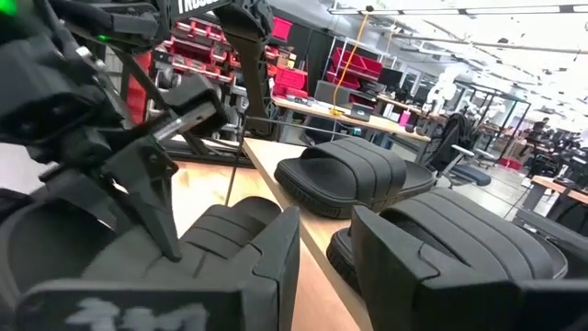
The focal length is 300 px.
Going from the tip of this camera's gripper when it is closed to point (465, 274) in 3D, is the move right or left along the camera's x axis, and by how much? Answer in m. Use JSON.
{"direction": "right", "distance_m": 0.023}

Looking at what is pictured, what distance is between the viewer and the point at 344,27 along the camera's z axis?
5.155m

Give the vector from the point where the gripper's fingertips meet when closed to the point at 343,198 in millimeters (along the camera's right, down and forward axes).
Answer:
(33, 11, 164)

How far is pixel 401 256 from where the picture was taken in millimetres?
66

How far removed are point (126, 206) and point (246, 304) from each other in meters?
0.206

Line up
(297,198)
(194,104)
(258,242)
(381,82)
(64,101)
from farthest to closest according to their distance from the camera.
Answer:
(381,82), (297,198), (194,104), (64,101), (258,242)

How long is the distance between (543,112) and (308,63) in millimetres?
3511

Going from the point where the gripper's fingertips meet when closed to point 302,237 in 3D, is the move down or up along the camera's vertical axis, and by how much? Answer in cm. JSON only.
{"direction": "down", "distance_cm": 4.1}

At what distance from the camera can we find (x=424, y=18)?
462.3 cm

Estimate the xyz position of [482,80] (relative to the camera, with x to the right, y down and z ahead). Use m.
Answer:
(2.788, -1.279, 4.387)

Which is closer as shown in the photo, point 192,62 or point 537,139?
point 192,62

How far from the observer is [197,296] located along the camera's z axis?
3.4cm

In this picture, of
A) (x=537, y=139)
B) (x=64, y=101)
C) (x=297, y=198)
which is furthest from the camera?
(x=537, y=139)

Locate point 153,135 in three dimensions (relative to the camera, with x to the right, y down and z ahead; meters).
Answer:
(-0.102, -0.022, 0.210)

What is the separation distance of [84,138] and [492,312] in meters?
0.228

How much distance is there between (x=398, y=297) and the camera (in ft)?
0.216

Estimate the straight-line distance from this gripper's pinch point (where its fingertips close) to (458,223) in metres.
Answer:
0.149

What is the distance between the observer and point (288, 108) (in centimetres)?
263.5

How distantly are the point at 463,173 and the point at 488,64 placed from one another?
210.4 cm

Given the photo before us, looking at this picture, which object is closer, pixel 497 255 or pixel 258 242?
pixel 258 242

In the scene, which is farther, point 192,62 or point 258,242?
point 192,62

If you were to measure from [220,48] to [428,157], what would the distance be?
2666 millimetres

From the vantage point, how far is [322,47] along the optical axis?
506.1 cm

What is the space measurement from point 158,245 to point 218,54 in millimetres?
2127

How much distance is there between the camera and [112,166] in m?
0.195

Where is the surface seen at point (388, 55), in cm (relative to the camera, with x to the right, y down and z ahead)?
(155.8, -187.3, 500.7)

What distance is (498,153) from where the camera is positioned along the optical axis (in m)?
4.214
